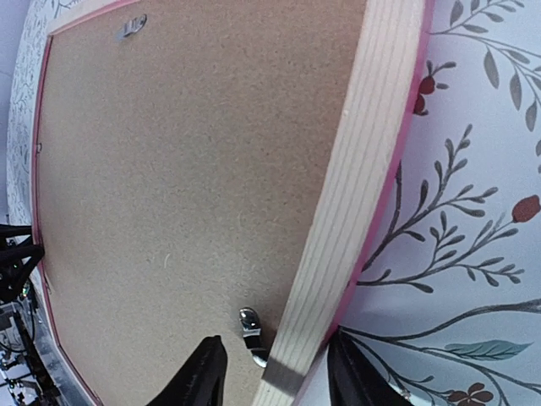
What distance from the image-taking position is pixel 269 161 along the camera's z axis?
9.2 cm

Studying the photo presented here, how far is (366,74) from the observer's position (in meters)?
0.068

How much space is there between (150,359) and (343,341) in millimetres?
130

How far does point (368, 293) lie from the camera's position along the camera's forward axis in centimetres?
8.7

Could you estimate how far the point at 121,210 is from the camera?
0.463ft

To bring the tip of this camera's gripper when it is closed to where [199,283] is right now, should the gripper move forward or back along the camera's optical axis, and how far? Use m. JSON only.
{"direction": "forward", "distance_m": 0.023}

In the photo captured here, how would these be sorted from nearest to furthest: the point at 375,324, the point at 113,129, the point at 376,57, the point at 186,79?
the point at 376,57
the point at 375,324
the point at 186,79
the point at 113,129

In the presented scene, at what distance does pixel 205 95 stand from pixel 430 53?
3.11 inches

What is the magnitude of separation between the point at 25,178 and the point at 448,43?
495 mm

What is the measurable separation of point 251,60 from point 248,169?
38mm

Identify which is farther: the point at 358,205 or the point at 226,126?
the point at 226,126

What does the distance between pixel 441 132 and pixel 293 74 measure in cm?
4.8

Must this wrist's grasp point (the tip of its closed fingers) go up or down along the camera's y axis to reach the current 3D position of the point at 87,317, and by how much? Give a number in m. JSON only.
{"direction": "down", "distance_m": 0.048}

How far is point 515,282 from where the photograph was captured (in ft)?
0.201

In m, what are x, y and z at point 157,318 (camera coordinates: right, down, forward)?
(-0.061, 0.062, 0.137)

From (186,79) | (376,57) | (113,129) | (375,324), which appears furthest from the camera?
(113,129)

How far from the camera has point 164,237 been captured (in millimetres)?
124

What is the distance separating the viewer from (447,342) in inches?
2.89

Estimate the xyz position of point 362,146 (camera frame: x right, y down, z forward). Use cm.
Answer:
(2.3, -1.4, 7.1)

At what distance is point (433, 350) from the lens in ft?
0.249

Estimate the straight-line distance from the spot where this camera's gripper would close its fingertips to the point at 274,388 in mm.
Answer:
20

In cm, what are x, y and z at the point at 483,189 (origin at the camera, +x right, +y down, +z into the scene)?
(5.9, -0.3, 6.5)

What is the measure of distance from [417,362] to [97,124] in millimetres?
198

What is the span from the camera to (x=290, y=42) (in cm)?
8.4

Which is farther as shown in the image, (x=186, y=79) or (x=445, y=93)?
(x=186, y=79)

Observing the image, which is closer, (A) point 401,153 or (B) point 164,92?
(A) point 401,153

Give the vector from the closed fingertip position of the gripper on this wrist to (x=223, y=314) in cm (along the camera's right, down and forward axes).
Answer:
(-2.1, -0.6, 1.8)
